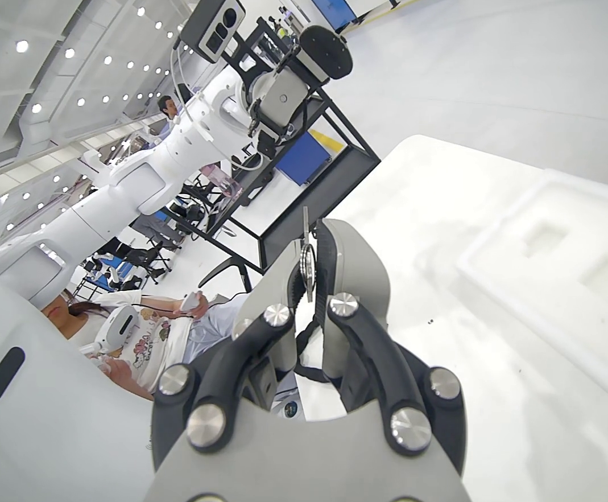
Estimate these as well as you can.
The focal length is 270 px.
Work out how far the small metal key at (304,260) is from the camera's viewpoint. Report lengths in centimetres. ~11.1 cm
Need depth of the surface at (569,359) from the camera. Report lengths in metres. ~0.264 m
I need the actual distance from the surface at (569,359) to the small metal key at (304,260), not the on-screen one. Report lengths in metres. ~0.345 m
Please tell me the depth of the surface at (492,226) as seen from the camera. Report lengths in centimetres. ~39.6 cm
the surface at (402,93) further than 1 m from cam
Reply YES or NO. YES
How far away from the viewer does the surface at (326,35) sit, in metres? ~0.243 m
